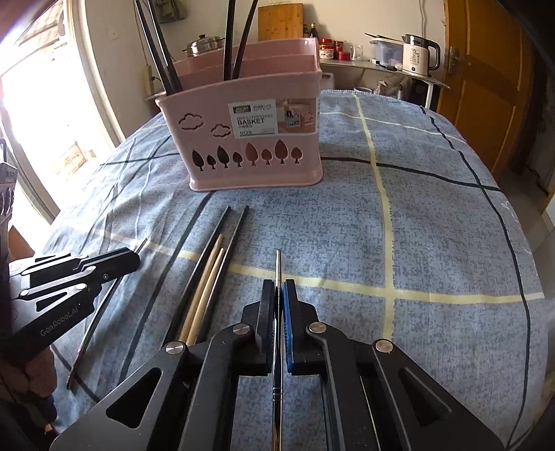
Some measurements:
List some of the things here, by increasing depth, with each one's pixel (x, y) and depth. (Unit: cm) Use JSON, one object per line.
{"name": "wooden chopstick", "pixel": [191, 340], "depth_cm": 11.8}
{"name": "wooden chopstick", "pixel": [186, 329], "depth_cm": 12.3}
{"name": "black chopstick", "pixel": [172, 332], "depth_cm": 12.4}
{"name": "black chopstick", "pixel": [204, 329], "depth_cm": 12.4}
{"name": "pink plastic basket", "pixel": [259, 128], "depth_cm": 16.3}

